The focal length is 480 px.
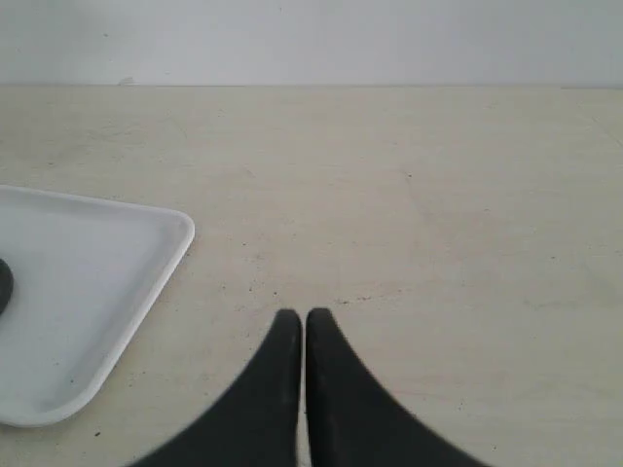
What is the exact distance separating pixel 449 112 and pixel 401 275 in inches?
12.10

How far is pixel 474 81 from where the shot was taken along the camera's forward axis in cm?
65.9

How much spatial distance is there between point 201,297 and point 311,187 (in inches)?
6.48

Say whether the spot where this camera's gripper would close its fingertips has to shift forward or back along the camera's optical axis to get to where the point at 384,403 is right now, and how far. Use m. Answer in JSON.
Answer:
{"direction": "back", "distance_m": 0.044}

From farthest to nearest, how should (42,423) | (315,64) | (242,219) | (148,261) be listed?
(315,64), (242,219), (148,261), (42,423)

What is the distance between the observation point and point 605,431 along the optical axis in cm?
27.1

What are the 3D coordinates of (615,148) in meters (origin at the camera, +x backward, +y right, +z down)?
(-0.533, 0.336, -0.071)

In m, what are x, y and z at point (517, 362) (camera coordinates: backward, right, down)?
(-0.307, 0.132, 0.095)

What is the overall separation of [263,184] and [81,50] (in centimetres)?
34.9

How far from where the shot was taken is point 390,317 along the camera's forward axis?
1.098 feet

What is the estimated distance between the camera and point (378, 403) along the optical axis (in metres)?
0.076

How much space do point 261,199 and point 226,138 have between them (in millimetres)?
129

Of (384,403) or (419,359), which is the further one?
(419,359)

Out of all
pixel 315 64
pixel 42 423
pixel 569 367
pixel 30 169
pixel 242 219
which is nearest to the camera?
pixel 42 423

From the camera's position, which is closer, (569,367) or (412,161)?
(569,367)

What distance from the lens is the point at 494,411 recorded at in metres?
0.281

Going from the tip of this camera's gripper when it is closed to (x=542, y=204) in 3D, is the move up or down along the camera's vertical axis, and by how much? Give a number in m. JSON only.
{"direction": "up", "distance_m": 0.040}

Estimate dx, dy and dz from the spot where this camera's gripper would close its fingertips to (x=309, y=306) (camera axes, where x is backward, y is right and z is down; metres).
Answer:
(-0.221, 0.000, 0.035)

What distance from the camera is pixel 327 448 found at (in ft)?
0.212

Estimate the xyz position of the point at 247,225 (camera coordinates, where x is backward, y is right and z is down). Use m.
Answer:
(-0.415, -0.054, 0.011)

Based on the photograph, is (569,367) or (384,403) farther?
(569,367)

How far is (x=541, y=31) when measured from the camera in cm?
61.6

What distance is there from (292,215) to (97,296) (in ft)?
0.552

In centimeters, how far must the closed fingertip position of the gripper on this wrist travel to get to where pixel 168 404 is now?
19.8

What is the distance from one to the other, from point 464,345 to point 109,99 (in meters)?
0.522

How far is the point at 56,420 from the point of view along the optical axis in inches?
10.54

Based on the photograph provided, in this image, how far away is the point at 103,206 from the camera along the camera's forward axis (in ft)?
1.386
